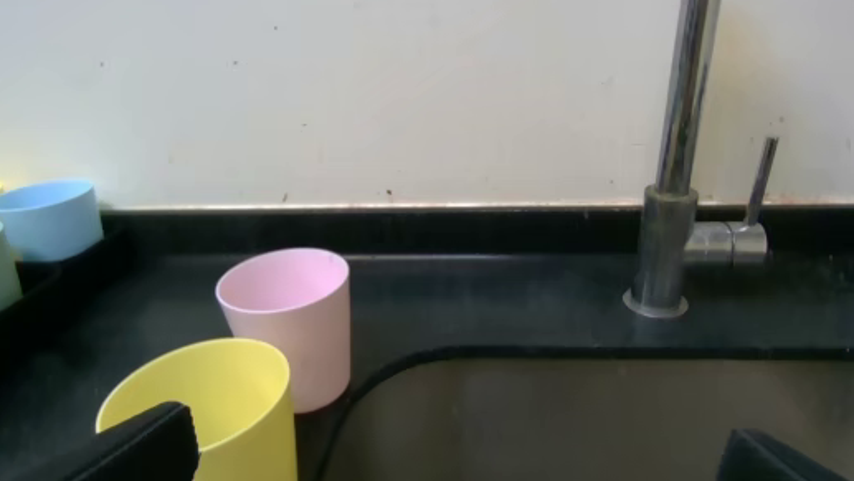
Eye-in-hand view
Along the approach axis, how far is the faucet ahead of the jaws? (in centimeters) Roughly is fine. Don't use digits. Twenty-nine centimetres
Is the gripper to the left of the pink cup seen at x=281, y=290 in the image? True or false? False
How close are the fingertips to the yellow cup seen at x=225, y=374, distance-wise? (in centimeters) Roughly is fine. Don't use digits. Twenty-one centimetres
